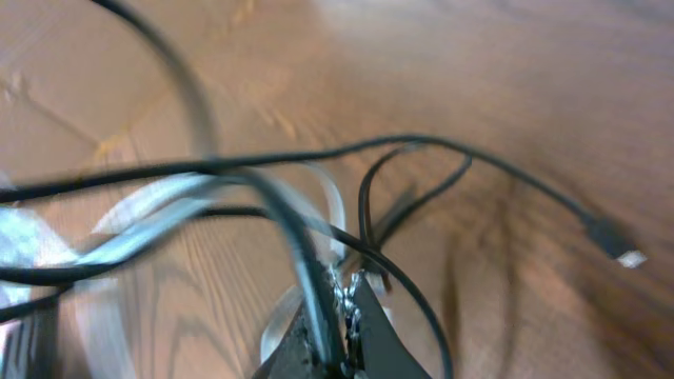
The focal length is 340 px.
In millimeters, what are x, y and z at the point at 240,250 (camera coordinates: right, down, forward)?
(-93, 62, 342)

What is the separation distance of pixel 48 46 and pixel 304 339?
824 millimetres

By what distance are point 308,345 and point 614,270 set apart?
0.20m

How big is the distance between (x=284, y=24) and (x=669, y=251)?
61.1 centimetres

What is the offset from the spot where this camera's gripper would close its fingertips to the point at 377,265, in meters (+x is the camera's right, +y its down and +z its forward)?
(0.033, 0.023, 0.159)

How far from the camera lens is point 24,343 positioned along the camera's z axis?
415 millimetres

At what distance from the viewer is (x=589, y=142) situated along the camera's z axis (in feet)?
0.73

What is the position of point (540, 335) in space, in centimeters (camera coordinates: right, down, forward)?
(11.1, 7.9, 18.1)

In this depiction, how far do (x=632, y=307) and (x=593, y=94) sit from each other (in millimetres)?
150

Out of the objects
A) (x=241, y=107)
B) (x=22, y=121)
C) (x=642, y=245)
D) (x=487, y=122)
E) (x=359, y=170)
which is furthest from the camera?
(x=22, y=121)

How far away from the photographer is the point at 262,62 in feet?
1.87

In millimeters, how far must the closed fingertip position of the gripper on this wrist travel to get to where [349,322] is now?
26

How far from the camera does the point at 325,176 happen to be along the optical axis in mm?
337

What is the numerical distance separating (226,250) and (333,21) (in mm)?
377

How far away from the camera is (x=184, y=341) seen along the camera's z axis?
312 mm

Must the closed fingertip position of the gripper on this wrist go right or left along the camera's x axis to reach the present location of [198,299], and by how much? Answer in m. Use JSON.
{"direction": "left", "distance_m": 0.132}

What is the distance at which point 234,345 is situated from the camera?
281 mm

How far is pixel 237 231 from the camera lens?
0.36 m

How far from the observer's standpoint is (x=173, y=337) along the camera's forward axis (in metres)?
0.32

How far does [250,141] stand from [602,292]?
38.6 cm

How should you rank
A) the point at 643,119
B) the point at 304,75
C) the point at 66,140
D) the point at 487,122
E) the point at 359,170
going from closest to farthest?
the point at 643,119 → the point at 487,122 → the point at 359,170 → the point at 304,75 → the point at 66,140

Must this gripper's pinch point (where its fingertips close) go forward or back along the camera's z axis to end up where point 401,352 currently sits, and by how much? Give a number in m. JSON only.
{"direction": "back", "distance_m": 0.037}

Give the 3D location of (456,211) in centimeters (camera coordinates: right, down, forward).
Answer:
(8.8, 1.7, 24.6)

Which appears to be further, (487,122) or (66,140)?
(66,140)

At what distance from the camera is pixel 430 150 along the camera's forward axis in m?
0.29

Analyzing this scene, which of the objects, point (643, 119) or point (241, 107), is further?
point (241, 107)

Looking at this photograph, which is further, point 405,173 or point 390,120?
point 390,120
